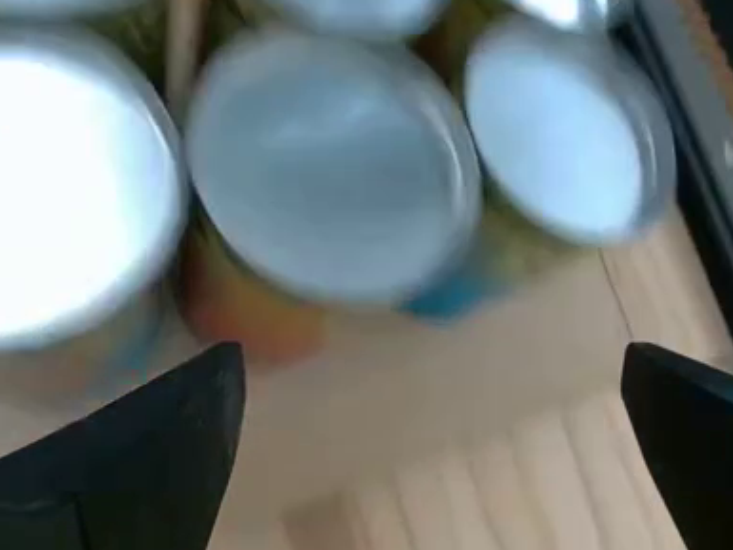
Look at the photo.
**Is point (118, 126) more remote from the camera than point (714, 164)? Yes or no?**
no

**Nearer to camera: the can tops @ (324, 153), or point (96, 501)?**
point (96, 501)

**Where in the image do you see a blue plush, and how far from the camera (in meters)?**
There isn't a blue plush in this view.

**how about point (233, 21), is it farther than 0.1 metres from the camera
Yes or no?**
yes

